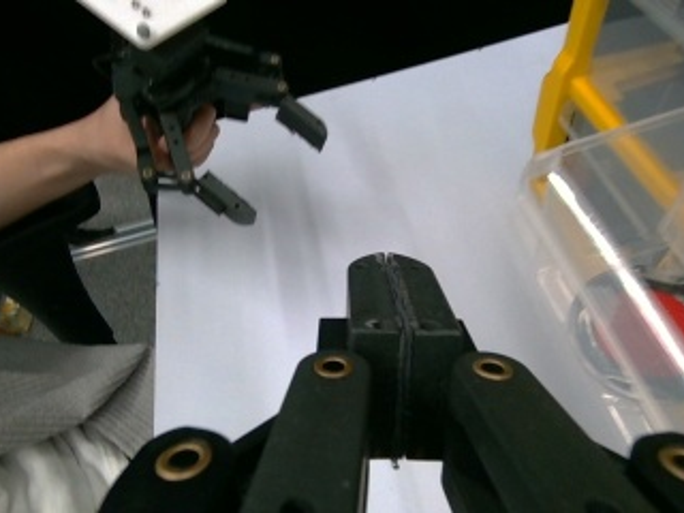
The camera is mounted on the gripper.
When the box at [569, 65] and the spot at [539, 443] are compared by camera distance, the farther is the box at [569, 65].
When the spot at [221, 330] and the spot at [526, 131] are compared by camera distance, the farther is the spot at [526, 131].
When the spot at [552, 80] and the spot at [405, 73] are compared by camera distance, the farther is the spot at [405, 73].
